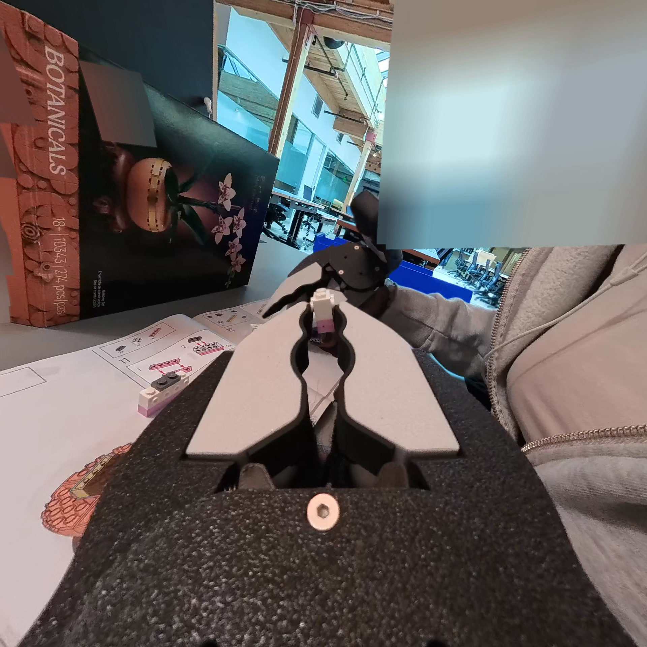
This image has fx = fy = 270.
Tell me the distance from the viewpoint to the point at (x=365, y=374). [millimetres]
It's roughly 85 millimetres from the lens.
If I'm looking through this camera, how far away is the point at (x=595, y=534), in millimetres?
Depth: 128 millimetres.
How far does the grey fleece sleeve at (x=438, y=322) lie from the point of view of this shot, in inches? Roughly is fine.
Depth: 15 inches.
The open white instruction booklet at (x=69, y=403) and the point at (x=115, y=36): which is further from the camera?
The point at (x=115, y=36) is further.
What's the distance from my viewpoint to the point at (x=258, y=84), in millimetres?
4677 millimetres.
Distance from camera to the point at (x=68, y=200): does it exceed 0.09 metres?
Yes
